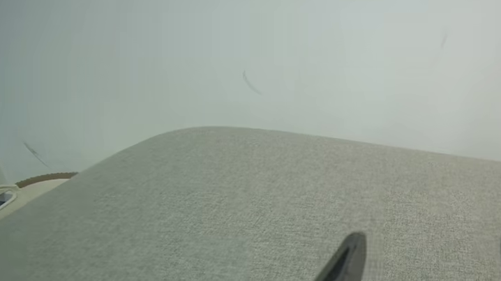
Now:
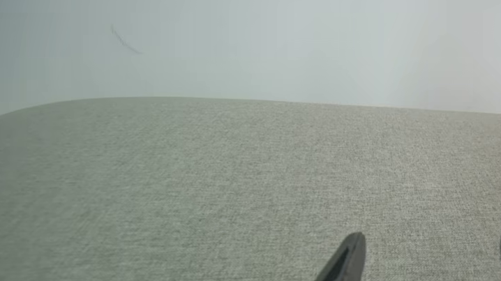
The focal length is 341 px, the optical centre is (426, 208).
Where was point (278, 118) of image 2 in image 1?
[368, 158]
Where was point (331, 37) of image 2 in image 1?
[404, 93]
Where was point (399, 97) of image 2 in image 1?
[452, 143]
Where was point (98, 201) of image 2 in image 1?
[264, 204]
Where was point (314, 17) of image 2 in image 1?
[394, 77]
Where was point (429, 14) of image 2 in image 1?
[484, 81]
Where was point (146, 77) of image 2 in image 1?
[259, 111]
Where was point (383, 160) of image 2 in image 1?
[443, 196]
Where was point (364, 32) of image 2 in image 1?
[431, 91]
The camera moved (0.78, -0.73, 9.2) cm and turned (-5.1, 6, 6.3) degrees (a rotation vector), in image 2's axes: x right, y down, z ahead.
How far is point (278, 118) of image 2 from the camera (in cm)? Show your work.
Same point in image 1: (368, 158)
Lens distortion: small
Without the rotation = (368, 158) rotated by (5.1, -6, -6.3) degrees = (322, 134)
Disparity in x = 322 - 278 = 44 px
Pixels from centre = 322 - 426 = -104 px
Depth = (focal length × move right - pixels from centre × move ahead) / disparity = (341 × 0.78 - (-104) × 9.2) / 44 = (265.98 - (-956.8)) / 44 = 1222.78 / 44 = 27.8 cm
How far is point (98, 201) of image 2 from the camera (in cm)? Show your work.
Same point in image 1: (264, 204)
Lens distortion: too large to triangulate
Estimated depth ≈ 16.8 cm
